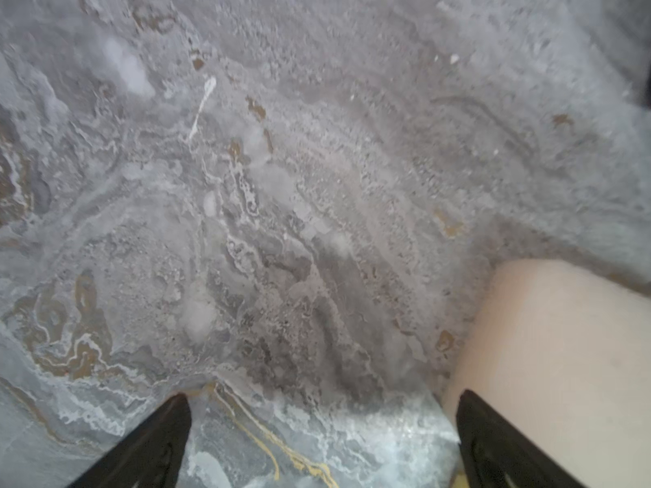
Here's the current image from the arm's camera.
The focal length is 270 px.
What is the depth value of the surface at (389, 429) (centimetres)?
11.7 cm
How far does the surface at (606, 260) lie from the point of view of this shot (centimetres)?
11.4 cm
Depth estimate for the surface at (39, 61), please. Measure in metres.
0.128 m
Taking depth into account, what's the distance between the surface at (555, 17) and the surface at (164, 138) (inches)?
6.9 in
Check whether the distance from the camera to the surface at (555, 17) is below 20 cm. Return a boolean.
True
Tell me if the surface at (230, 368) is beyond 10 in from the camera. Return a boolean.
False
